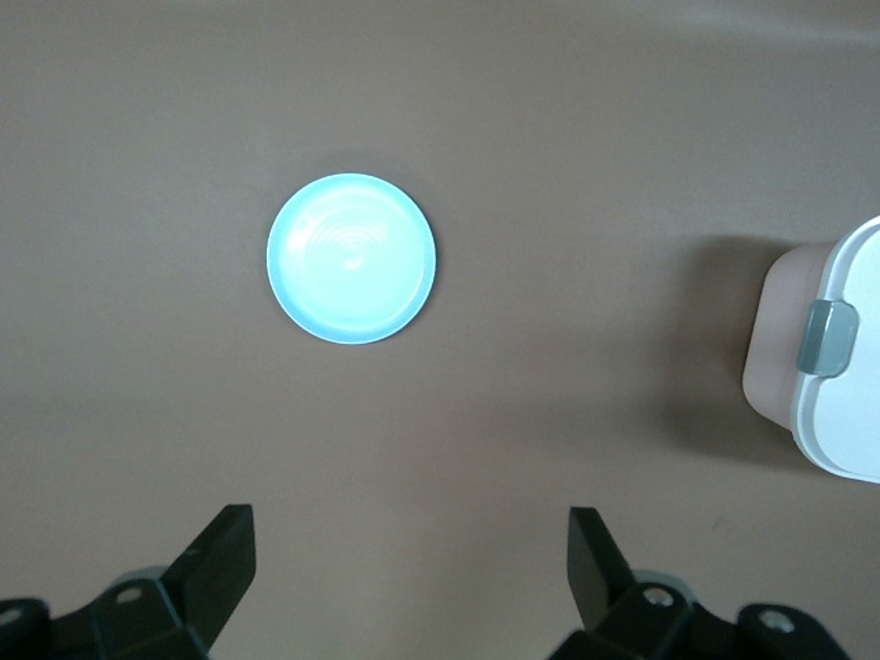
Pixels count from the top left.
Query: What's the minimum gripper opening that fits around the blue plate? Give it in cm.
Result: 18.6
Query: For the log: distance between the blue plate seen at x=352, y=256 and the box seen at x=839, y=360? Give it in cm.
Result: 47.5
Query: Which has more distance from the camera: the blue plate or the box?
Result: blue plate
